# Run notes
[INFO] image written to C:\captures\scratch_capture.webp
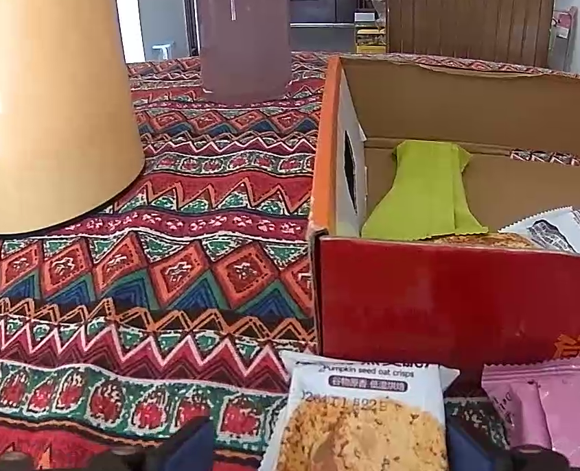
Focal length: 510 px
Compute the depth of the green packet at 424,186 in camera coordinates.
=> 24.6 centimetres
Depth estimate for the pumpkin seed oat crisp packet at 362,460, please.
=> 13.4 centimetres
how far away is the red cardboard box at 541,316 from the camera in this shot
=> 15.8 centimetres
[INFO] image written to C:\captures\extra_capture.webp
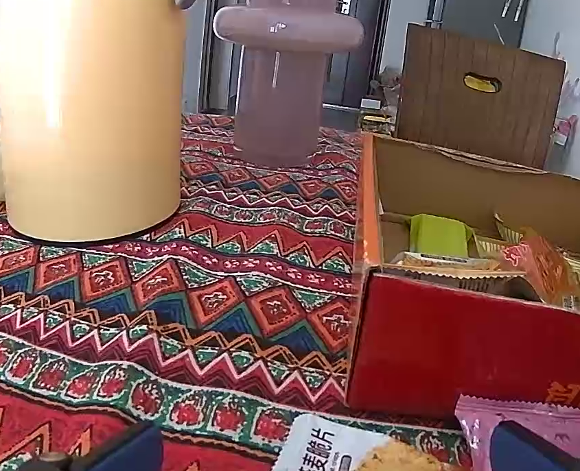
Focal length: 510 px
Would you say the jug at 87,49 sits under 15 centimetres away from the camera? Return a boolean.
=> False
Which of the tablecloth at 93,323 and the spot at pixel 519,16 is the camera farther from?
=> The spot at pixel 519,16
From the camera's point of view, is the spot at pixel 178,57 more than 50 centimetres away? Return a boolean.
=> False
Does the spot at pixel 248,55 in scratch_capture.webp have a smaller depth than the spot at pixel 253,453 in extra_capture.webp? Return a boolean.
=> False
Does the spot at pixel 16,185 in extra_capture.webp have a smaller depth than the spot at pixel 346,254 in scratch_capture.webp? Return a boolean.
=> False
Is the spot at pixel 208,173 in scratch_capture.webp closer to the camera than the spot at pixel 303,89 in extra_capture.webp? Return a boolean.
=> True
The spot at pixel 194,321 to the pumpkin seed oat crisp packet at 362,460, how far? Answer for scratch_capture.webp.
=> 11.3 centimetres
